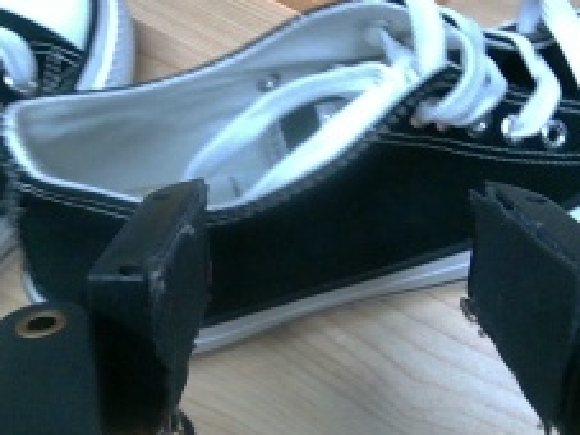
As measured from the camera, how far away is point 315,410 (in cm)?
17.5

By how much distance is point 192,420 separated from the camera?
171mm

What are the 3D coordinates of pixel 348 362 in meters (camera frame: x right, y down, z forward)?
(0.019, 0.047, 0.184)

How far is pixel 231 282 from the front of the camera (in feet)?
0.482

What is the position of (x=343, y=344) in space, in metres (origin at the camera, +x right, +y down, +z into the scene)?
(0.018, 0.042, 0.186)

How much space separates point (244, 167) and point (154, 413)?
0.101 m

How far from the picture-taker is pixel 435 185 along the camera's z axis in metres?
0.161

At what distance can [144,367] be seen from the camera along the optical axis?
0.247 feet

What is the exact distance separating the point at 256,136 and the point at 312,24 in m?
0.037

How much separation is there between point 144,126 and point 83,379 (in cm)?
10.2

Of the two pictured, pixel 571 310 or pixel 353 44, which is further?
pixel 353 44

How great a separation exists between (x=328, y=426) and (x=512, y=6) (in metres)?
0.225

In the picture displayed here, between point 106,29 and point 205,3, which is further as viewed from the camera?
point 205,3

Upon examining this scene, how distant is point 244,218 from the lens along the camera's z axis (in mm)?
138

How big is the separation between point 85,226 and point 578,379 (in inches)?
3.34

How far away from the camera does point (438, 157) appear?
0.158m

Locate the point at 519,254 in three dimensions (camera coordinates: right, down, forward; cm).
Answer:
(3.6, 0.6, 8.7)

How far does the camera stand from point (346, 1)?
0.467ft

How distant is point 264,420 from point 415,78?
0.111 metres

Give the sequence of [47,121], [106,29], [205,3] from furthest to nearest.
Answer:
[205,3] > [106,29] > [47,121]

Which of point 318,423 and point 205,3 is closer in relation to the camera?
point 318,423

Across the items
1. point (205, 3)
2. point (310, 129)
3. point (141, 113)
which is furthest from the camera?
point (205, 3)

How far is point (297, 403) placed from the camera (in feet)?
0.577
